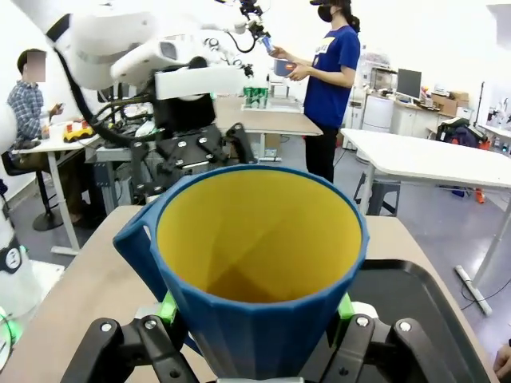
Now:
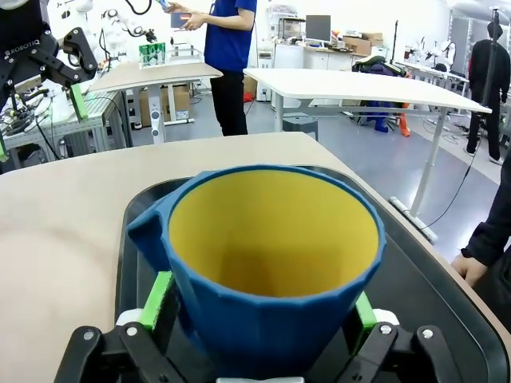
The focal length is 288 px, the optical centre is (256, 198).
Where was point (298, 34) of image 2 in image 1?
[389, 86]
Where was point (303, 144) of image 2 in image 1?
[392, 231]
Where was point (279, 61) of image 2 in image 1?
[369, 113]
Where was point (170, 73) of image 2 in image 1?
[272, 123]
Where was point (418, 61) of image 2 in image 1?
[500, 124]
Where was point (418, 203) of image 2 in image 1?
[481, 274]
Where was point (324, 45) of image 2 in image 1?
[413, 101]
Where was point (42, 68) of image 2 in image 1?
[207, 155]
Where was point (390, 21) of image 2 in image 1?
[476, 82]
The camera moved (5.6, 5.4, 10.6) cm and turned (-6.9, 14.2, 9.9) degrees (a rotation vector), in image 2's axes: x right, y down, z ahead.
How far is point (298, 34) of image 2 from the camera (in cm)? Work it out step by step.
Match in image 1: (389, 86)
Lens distortion: too large to triangulate
Depth ≈ 404.4 cm
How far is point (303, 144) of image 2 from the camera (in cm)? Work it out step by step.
Match in image 1: (392, 231)
Lens distortion: too large to triangulate
Depth ≈ 47.1 cm
